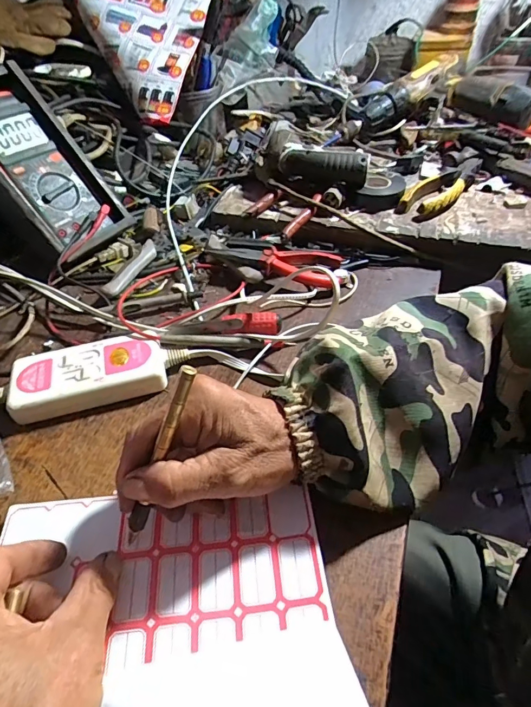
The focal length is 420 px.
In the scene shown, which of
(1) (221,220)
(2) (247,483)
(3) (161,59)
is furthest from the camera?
(3) (161,59)

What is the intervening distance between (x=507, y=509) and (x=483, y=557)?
0.670 metres

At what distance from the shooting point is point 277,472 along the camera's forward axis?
0.245 meters

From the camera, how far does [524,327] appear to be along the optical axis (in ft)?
1.001

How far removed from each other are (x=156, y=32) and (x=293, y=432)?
26.73 inches

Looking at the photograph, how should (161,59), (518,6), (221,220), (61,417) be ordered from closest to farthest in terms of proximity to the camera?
(61,417) → (221,220) → (161,59) → (518,6)

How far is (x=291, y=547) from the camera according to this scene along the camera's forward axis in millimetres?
256

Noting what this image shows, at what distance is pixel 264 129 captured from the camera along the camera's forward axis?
0.687 metres

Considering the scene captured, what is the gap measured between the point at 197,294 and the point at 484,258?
31.6 centimetres

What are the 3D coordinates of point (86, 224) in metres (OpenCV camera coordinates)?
(-0.203, -0.146, 0.472)

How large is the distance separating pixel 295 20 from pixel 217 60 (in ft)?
1.123

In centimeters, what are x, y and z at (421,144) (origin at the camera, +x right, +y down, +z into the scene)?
(23.1, -31.0, 61.6)

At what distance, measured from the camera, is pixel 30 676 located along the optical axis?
168mm

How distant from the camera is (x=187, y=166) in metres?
0.645

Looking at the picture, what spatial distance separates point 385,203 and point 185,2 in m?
0.478

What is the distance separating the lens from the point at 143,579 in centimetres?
24.7

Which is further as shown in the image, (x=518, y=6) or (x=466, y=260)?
(x=518, y=6)

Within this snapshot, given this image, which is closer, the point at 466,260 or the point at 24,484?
the point at 24,484

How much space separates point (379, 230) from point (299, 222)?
0.093 m

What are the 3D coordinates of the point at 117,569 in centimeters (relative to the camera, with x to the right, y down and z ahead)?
(-8.6, 12.6, 24.4)

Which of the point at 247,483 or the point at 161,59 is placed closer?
the point at 247,483

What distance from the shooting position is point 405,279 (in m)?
0.472

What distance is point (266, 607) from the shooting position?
9.22 inches
